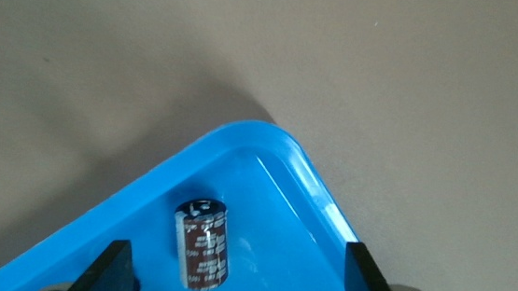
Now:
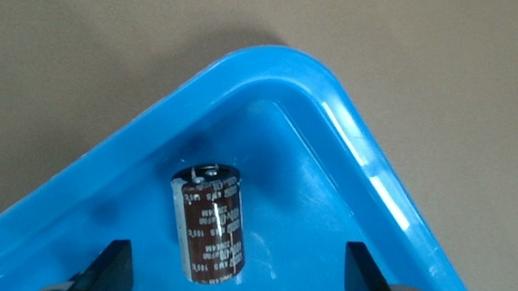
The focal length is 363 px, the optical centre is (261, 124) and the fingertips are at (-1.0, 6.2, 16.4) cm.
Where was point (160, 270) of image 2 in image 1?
[162, 279]
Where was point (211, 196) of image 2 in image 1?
[204, 226]
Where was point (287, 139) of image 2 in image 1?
[264, 182]
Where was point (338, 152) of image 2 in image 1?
[300, 196]
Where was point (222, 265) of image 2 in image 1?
[211, 277]
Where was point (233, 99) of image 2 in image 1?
[224, 156]
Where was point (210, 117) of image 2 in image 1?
[206, 168]
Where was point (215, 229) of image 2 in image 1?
[206, 250]
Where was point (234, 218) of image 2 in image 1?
[221, 242]
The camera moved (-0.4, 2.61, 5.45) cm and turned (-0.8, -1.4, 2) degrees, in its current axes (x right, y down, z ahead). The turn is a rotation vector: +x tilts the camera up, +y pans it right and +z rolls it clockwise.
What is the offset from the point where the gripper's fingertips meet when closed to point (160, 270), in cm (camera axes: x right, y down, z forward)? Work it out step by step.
Same point in image 1: (162, 279)
Lens distortion: small, but the shift is too small to rely on once the turn is undone
Estimated depth ≈ 18.3 cm
Right of the camera ≈ -5.2 cm
Down from the camera ≈ 7.5 cm
Offset = (right, down, depth) - fingertips = (-5.2, 7.5, 18.3) - (-1.0, 6.2, 16.4) = (-4.2, 1.3, 1.9) cm
Between the fingers? no
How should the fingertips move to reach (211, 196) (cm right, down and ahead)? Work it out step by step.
Same point in image 1: (204, 226)
Lens distortion: small
Without the rotation = (204, 226) rotated by (0.8, 1.4, -2) degrees = (217, 222)
Disparity in y = 222 - 196 = 26 px
Pixels from centre = 222 - 124 = 98 px
Depth = (focal length · move down - pixels from centre · move ahead) / disparity = (363 · 2.61 - 98 · 5.45) / 26 = (947.43 - 534.1) / 26 = 413.33 / 26 = 15.9 cm
Right of the camera = (x - centre x) · depth / focal length = (211 - 261) · 15.9 / 363 = -2.2 cm
Down from the camera = (y - centre y) · depth / focal length = (196 - 124) · 15.9 / 363 = 3.2 cm
Offset = (right, down, depth) - fingertips = (-2.2, 3.2, 15.9) - (-1.0, 6.2, 16.4) = (-1.2, -3.0, -0.5) cm
Between the fingers? no
